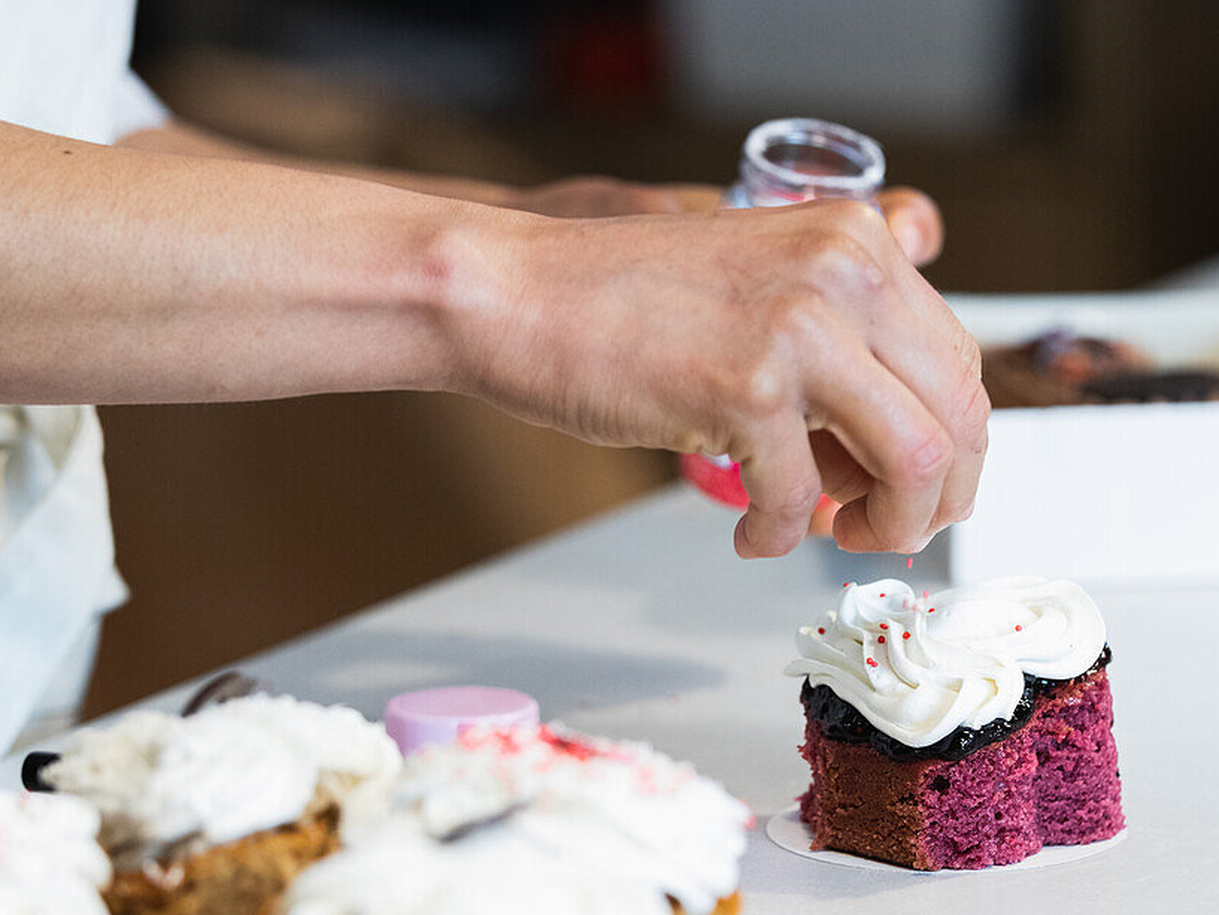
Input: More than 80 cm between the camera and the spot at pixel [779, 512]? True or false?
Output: False.
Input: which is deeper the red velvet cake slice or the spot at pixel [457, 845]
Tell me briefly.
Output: Looks like the red velvet cake slice.
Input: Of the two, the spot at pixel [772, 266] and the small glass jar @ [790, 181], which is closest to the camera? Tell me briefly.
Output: the spot at pixel [772, 266]
